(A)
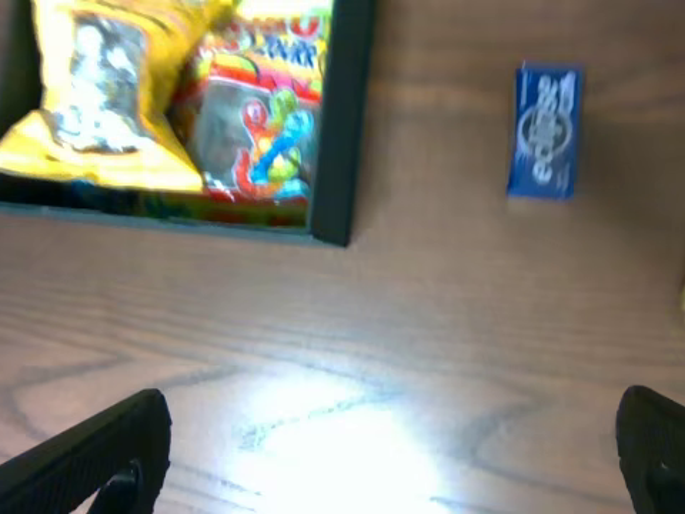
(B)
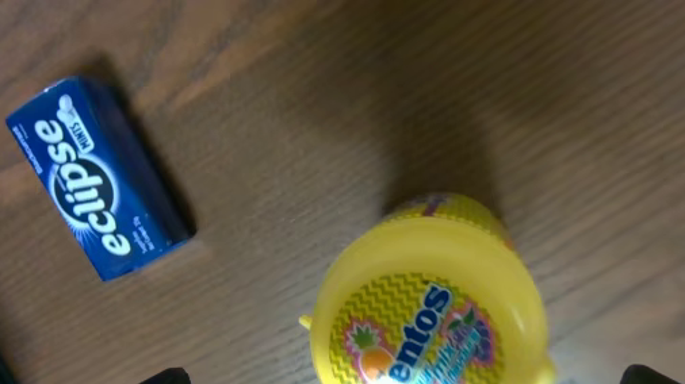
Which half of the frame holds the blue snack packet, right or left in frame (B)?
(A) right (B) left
(B)
